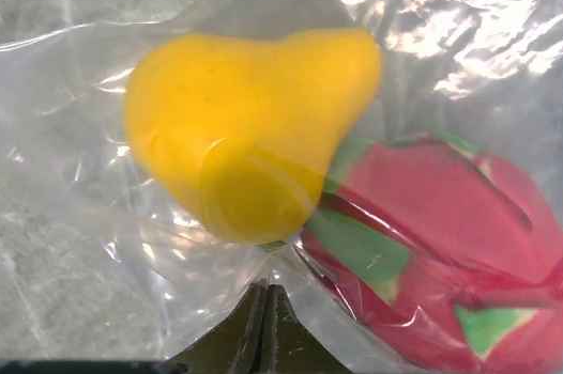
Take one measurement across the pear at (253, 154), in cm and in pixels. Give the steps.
Physical size: about 6.6 cm
Endpoints: (250, 40), (257, 242)
Size in the image = sqrt((257 - 250)^2 + (242 - 40)^2) = 202 px
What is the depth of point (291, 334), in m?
0.10
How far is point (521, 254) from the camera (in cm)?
15.6
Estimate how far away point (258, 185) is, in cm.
12.9
